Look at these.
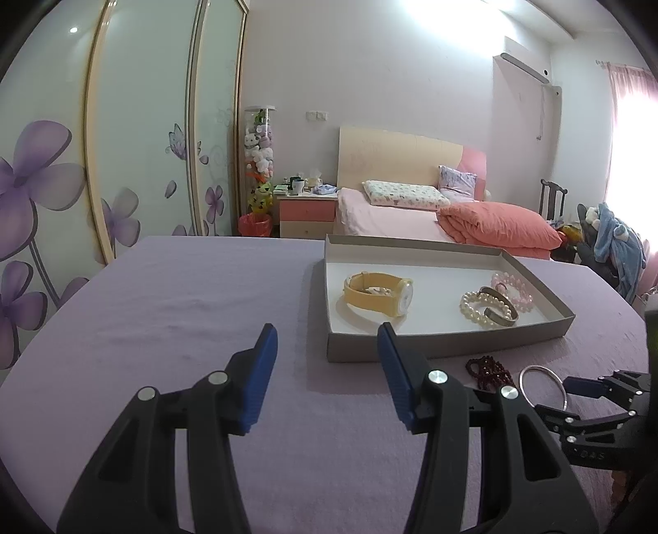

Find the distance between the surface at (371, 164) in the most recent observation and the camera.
201.5 cm.
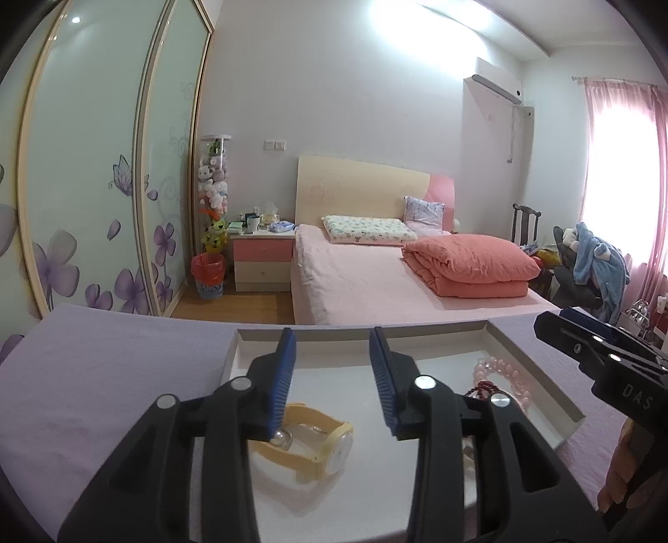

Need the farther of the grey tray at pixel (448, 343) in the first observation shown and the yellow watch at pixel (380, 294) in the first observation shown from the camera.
The yellow watch.
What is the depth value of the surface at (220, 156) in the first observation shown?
160.3 cm.
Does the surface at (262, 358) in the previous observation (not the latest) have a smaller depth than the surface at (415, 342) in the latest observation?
Yes.
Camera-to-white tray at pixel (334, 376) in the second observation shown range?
24.5 cm.
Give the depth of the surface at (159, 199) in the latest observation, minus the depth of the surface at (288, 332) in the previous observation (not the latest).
102.0 cm.
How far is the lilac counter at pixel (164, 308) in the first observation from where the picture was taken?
24.7 cm.
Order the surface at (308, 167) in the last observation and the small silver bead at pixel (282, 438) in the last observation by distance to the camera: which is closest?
The small silver bead at pixel (282, 438) in the last observation.
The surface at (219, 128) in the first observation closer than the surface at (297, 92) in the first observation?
Yes.
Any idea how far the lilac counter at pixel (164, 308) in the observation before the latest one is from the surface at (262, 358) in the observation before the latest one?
22.7 cm.
